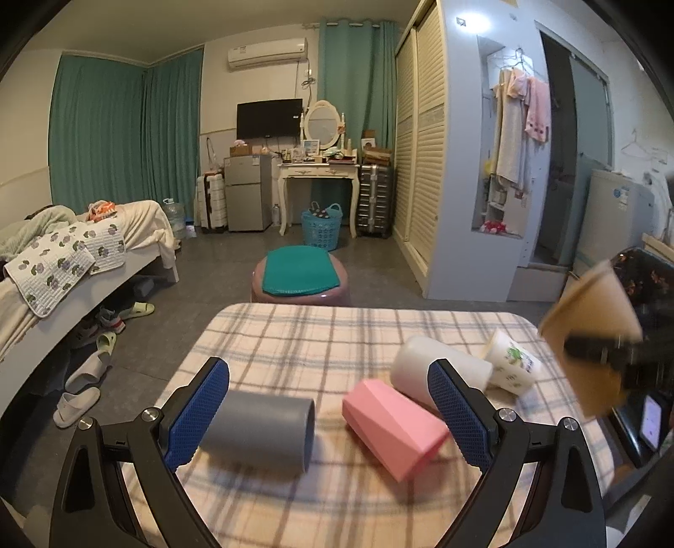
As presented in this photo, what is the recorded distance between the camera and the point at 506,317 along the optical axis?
0.407m

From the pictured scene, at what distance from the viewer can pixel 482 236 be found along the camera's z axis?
1.243m

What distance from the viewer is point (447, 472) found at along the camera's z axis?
0.604ft

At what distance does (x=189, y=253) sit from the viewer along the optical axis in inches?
82.31

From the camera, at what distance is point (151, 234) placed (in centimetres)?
126.4

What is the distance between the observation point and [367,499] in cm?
17.0

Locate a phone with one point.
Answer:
[653,422]

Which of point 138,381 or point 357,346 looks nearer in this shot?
point 357,346

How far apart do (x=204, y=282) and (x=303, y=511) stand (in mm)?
1673

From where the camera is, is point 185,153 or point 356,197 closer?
point 356,197

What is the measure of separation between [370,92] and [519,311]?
8.058 feet

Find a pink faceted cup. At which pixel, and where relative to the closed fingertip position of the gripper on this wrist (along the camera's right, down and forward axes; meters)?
(392, 426), offset (0.054, 0.077, 0.055)

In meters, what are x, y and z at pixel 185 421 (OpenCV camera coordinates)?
(-0.046, 0.043, 0.068)

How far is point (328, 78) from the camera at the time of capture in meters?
2.064

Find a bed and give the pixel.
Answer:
[76,261]

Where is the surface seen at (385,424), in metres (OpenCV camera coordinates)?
(0.048, 0.111, 0.190)

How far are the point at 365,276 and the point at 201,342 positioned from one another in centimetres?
145.6

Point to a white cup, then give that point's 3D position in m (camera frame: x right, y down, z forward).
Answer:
(421, 371), at (0.096, 0.083, 0.242)

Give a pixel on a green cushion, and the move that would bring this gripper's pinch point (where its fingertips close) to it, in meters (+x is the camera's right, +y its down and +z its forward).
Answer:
(301,276), offset (-0.062, -0.066, 0.514)

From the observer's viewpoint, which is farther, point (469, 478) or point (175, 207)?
point (175, 207)

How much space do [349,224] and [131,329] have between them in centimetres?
218.9

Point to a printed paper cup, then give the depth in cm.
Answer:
[512,365], 24.0 cm

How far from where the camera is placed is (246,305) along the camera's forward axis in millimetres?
447
